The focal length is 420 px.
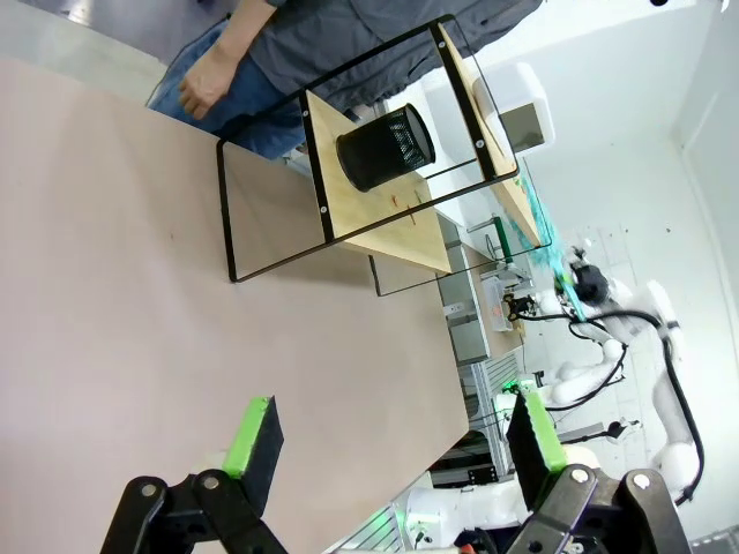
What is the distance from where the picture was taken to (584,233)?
406.7cm

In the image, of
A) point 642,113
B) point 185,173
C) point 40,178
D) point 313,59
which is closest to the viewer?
point 40,178

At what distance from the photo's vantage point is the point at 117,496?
0.983 ft

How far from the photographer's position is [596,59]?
98.80 inches

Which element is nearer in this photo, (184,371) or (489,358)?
(184,371)

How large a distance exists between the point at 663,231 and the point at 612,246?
0.603 meters

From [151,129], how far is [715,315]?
15.239ft

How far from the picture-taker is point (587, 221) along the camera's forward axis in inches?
159.80

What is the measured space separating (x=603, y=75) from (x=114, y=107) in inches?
138.14

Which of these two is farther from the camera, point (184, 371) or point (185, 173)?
point (185, 173)

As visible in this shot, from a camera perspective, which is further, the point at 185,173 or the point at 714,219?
the point at 714,219

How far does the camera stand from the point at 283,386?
0.557m

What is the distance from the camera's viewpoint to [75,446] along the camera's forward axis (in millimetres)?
282

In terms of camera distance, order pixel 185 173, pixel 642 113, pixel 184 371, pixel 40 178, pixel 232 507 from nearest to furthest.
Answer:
1. pixel 232 507
2. pixel 40 178
3. pixel 184 371
4. pixel 185 173
5. pixel 642 113

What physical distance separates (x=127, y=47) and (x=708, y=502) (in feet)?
19.305

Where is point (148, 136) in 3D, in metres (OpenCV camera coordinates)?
(-0.295, -0.208, 0.451)

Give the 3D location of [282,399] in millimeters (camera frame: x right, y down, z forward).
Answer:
(-130, 138, 544)

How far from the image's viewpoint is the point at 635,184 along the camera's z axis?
148.85 inches

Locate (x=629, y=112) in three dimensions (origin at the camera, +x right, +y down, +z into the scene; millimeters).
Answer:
(2412, -1783, 3209)

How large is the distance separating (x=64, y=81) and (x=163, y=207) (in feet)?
0.697

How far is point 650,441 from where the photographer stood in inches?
136.68

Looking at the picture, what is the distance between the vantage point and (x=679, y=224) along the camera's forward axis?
3.516 metres

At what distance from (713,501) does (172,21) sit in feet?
19.760
